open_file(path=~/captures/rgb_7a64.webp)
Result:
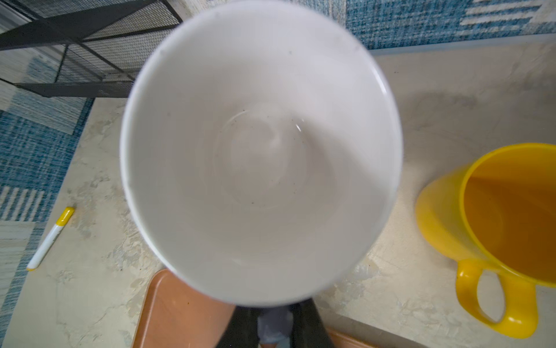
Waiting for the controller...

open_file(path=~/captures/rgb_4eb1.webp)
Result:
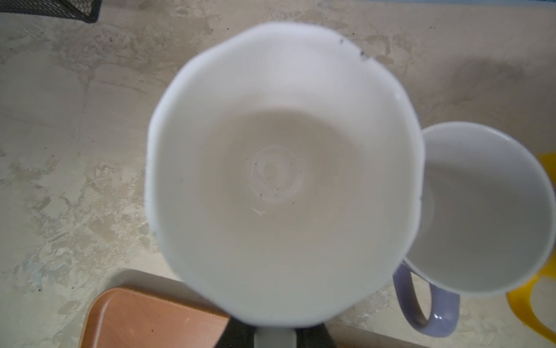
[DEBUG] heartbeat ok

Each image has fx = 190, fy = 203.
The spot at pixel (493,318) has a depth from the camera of 6.7 inches.
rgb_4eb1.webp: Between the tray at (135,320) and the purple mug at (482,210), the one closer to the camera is the purple mug.
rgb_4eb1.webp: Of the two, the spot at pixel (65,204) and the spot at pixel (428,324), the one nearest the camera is the spot at pixel (428,324).
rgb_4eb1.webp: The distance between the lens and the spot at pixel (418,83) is 8.0 inches.
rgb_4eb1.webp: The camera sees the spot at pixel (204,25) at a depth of 9.6 inches.
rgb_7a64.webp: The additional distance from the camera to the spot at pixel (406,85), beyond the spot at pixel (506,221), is 2.8 inches.
